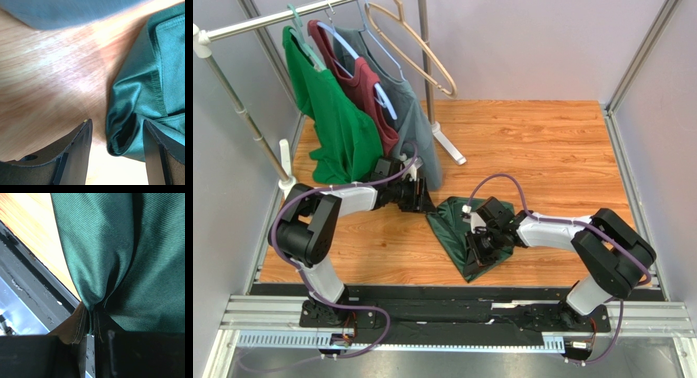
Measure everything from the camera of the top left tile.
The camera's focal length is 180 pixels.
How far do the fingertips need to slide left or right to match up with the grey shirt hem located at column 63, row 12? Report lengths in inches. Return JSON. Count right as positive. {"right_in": -1.4}
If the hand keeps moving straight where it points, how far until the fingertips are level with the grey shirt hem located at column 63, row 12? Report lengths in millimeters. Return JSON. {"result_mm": 42}
